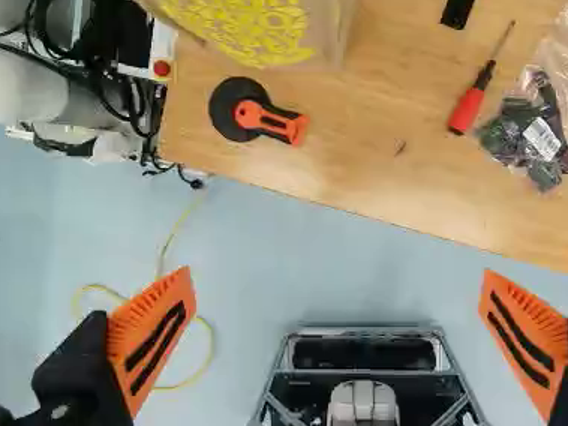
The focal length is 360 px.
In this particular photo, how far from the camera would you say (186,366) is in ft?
4.600

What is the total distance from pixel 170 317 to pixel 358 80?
42.5 centimetres

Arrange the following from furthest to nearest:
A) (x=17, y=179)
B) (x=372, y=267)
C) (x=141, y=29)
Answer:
(x=17, y=179), (x=372, y=267), (x=141, y=29)

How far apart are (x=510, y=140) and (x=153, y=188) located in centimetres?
111.9

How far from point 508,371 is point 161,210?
4.416ft

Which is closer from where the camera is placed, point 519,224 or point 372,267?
point 519,224

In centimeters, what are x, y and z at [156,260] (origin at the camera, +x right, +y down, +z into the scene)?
(-43.5, 16.4, 134.0)

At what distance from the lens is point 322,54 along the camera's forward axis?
43.2 cm

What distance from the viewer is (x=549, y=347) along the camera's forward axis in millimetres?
114

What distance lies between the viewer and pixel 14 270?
143.9cm

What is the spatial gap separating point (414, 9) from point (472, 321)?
1.096 meters

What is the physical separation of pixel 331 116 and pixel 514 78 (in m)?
0.256

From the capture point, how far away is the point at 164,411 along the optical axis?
145.5 centimetres

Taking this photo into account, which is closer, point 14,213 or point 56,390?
point 56,390

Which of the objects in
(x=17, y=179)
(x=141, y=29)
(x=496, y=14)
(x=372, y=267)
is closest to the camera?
(x=496, y=14)

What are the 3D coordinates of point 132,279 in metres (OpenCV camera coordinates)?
(-0.525, 0.235, 1.370)

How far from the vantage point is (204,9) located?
1.124 feet

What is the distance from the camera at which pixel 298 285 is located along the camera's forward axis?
4.152 feet

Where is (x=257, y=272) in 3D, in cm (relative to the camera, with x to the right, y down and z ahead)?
(-8.6, 20.5, 128.2)

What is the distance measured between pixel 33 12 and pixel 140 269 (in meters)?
0.867

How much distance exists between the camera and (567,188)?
45.5 cm

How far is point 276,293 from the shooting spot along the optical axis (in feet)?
4.217

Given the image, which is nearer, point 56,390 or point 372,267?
point 56,390
